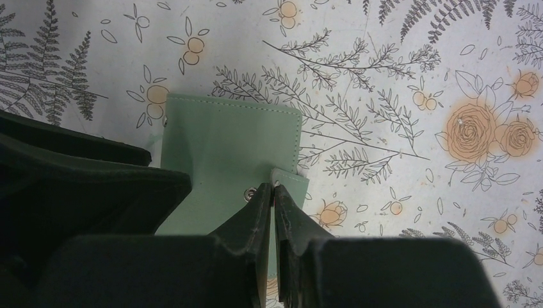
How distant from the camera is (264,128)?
161 millimetres

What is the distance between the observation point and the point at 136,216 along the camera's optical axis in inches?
4.66

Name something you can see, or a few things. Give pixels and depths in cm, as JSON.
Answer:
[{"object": "card holder", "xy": [224, 148], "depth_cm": 15.9}]

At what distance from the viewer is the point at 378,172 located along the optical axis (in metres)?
0.189

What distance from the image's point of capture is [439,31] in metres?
0.187

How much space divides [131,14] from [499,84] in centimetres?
24.9

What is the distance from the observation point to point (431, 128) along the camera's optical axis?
0.192 m

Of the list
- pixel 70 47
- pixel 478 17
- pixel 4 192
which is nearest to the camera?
pixel 4 192

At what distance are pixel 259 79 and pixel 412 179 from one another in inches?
4.98

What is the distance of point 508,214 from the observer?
0.209m

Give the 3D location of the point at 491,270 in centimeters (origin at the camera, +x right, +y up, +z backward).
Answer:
(16.7, -8.7, -21.1)

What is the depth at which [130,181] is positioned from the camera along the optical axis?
10.8 centimetres

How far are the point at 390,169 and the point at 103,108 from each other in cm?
18.5

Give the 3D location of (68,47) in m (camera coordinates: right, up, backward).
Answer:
(-0.115, 0.061, -0.153)

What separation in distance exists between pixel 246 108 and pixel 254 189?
4.7cm

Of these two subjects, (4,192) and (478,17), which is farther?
(478,17)

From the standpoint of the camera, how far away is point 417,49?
0.609 ft

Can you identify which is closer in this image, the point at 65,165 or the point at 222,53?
the point at 65,165
